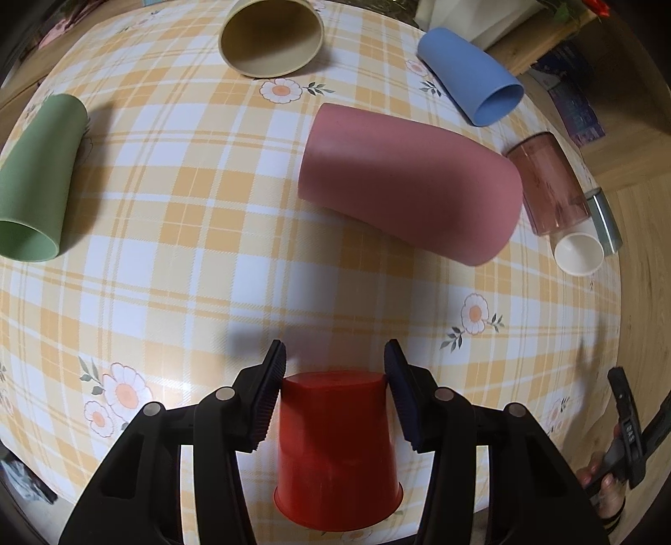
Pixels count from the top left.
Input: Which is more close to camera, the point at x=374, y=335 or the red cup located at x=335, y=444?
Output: That's the red cup located at x=335, y=444.
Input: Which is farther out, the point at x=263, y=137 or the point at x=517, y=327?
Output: That's the point at x=517, y=327.
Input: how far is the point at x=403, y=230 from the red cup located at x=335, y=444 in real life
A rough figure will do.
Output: About 101 mm apart.
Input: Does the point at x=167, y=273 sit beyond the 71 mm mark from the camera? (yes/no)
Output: yes
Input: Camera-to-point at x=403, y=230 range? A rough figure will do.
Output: I'd say 124 mm.
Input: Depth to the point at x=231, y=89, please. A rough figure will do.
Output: Depth: 141 mm.
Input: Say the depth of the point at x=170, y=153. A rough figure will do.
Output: It's about 126 mm away.
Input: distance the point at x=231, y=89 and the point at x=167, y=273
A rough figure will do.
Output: About 138 mm.
